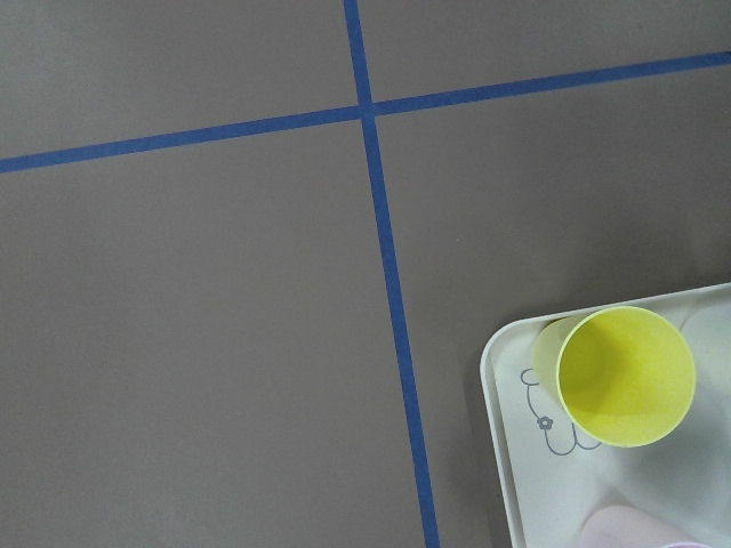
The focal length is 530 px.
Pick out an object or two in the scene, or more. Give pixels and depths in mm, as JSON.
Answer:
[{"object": "yellow cup", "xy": [625, 375], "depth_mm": 352}]

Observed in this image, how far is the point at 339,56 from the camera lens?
15.17 inches

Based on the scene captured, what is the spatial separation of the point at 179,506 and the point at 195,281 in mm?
160

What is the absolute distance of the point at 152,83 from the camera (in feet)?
1.265

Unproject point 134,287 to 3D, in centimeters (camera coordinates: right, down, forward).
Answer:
(-16.6, 0.7, 38.1)

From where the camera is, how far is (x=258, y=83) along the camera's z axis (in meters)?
0.385

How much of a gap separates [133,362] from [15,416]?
0.306ft

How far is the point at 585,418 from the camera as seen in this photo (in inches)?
13.17

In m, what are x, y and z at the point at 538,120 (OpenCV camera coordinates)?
(0.124, -0.113, 0.383)

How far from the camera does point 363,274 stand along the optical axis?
1.248 feet

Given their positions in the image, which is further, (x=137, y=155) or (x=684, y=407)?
(x=137, y=155)

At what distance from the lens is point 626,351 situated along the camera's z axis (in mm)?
351

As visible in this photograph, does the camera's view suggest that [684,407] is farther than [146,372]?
No

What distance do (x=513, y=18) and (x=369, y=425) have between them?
31.1 centimetres

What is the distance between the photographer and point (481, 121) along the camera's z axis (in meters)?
0.383

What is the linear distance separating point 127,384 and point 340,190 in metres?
0.206

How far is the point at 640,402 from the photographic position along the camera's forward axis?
326mm
